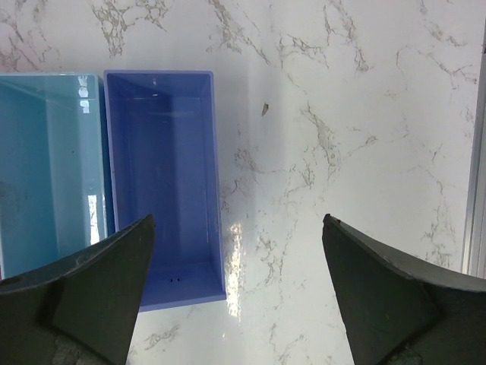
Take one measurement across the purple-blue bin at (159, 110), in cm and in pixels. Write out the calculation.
True size ≈ 16.6 cm
Edge pixels: (158, 71), (172, 307)
Apparent size = √((172 − 158)² + (307 − 71)²) = 236 px
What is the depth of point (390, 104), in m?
0.298
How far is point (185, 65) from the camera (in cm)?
27.8
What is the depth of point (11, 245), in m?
0.211
